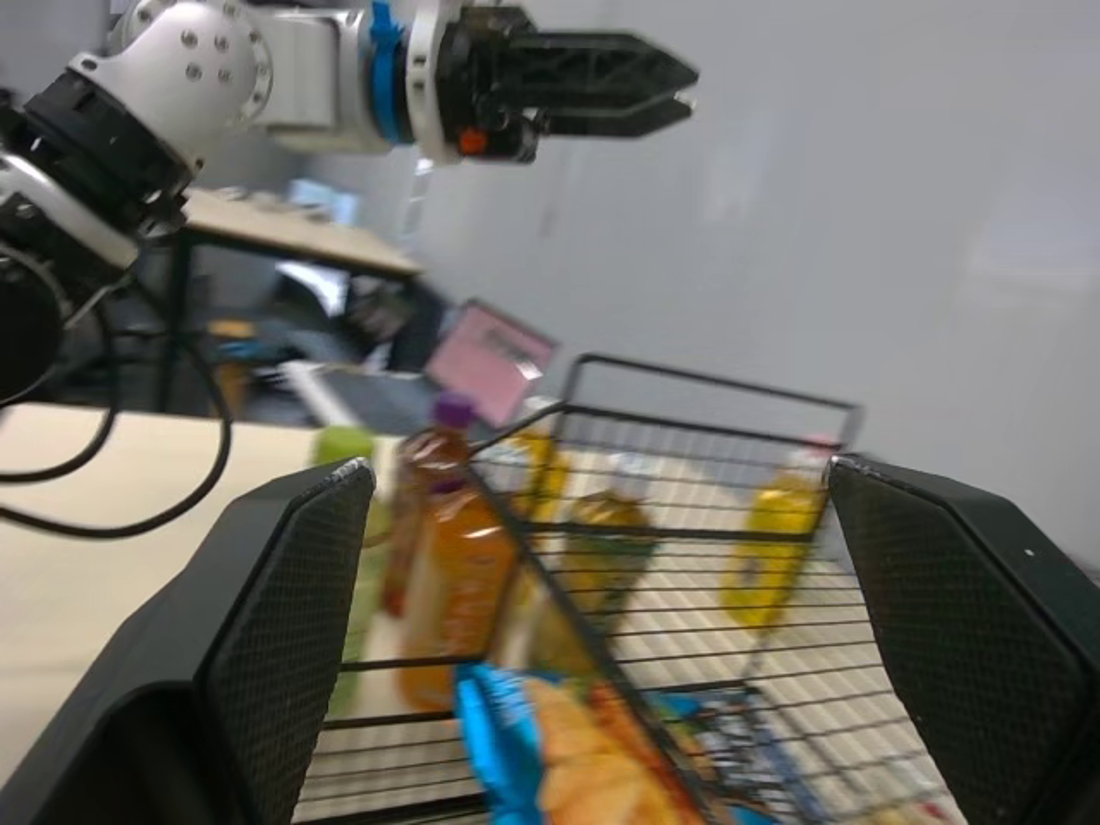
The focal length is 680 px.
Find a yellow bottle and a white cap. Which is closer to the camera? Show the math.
Yellow bottle: pixel (793, 494), depth ≈ 53.9 cm
White cap: pixel (631, 471), depth ≈ 39.8 cm
Depths: 39.8 < 53.9
Answer: white cap
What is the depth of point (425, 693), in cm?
37.7
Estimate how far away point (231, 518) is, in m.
0.07
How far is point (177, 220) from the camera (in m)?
0.30
